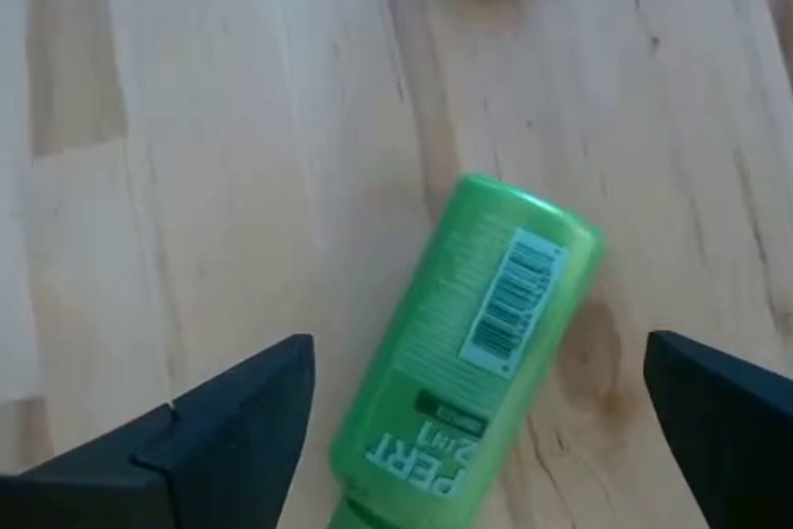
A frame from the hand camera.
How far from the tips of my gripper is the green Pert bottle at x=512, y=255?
Around 0.8 inches to the green Pert bottle at x=512, y=255.
